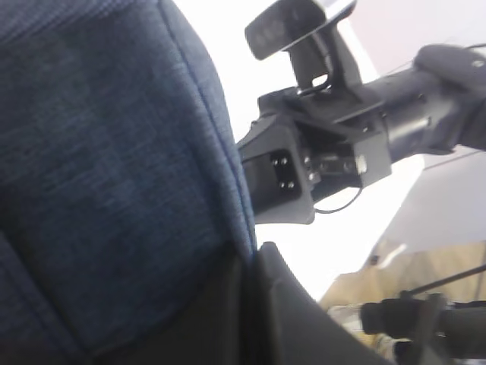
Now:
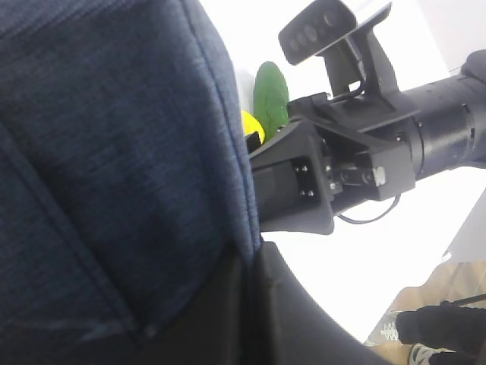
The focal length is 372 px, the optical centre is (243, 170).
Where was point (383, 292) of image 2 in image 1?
[318, 280]
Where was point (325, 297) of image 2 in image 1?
hidden
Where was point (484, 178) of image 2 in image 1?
[415, 169]
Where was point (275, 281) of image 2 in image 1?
on the gripper
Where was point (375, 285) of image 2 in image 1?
[310, 274]
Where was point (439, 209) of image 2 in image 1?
[372, 200]
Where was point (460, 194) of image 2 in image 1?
[392, 185]
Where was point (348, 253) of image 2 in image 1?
[282, 246]
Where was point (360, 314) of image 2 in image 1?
hidden
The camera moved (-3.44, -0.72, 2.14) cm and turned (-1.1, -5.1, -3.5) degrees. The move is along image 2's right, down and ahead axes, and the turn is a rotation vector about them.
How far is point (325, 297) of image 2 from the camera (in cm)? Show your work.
Same point in image 1: hidden, so can't triangulate
Depth ~ 36.6 cm
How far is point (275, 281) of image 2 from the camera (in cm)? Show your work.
Same point in image 1: it moves with the camera, so can't triangulate
Depth ~ 9.1 cm
